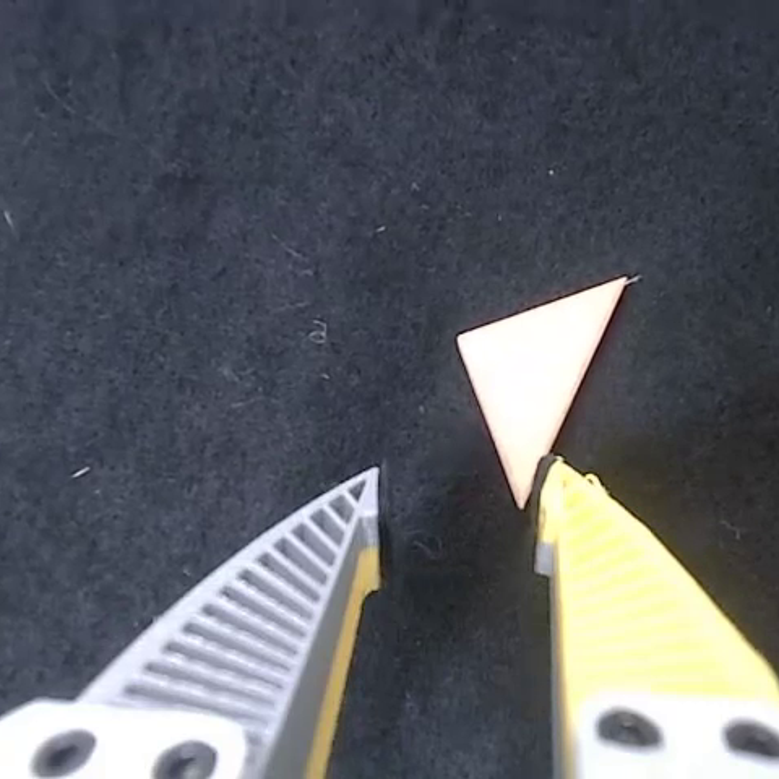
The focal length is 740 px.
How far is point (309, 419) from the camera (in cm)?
15.0
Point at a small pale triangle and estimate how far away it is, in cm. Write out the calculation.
Location: (537, 377)
Edges: (461, 333), (577, 391)
Apparent size = √((577 - 461)² + (391 - 333)²) = 130 px
Physical size ≈ 2.6 cm
Distance from the camera = focal length × physical size / apparent size = 740 × 2.6 / 130 = 14.8 cm
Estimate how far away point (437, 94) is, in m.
0.154
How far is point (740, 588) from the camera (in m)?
0.148
